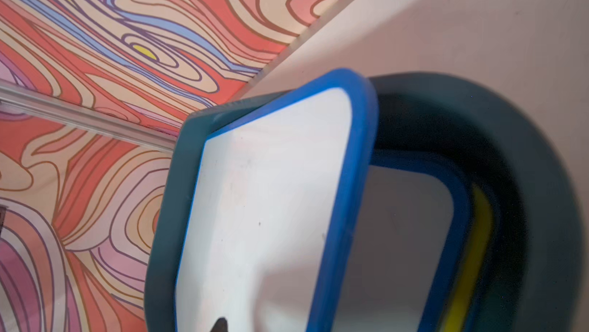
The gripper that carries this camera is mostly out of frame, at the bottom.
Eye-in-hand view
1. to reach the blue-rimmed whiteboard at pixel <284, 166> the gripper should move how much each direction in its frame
5 mm to the right; 51 mm up; 33 mm forward
